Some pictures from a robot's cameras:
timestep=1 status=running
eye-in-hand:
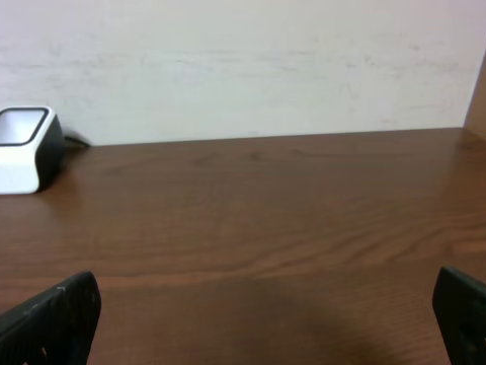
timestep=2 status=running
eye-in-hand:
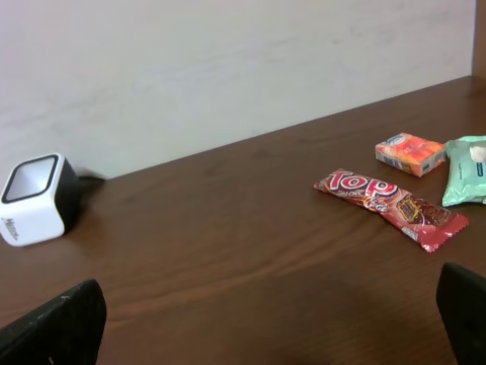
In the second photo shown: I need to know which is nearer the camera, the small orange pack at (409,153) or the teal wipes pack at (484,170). the teal wipes pack
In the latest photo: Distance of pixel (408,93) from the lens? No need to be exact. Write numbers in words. six hundred eighteen millimetres
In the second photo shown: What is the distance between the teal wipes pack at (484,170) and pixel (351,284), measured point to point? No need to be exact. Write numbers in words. one hundred eighty-seven millimetres
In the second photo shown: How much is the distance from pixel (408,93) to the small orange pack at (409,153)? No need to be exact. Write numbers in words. two hundred eighty-four millimetres
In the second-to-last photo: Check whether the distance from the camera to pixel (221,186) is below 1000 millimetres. yes
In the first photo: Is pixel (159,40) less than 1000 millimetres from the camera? yes
